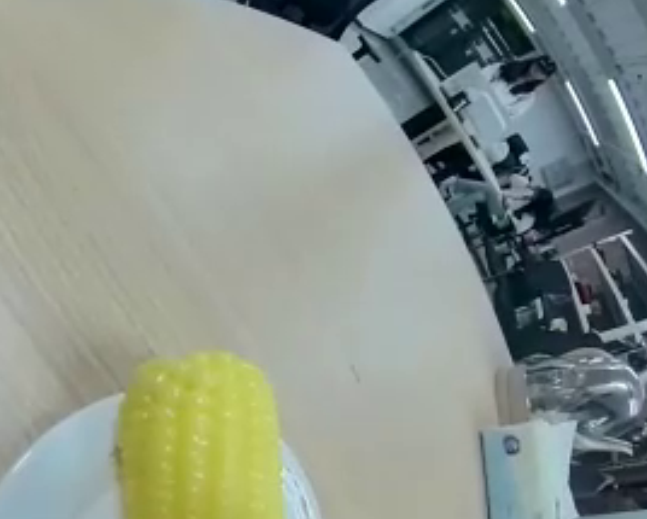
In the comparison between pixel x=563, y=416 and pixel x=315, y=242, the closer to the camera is pixel x=315, y=242.
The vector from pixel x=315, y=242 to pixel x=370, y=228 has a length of 11 centimeters.
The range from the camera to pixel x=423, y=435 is 30 centimeters.
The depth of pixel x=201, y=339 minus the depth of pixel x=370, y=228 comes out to -22 centimeters.
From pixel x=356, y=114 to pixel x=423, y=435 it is 41 centimeters.
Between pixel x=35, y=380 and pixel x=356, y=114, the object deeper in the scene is pixel x=356, y=114.
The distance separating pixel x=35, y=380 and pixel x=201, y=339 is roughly 8 centimeters.
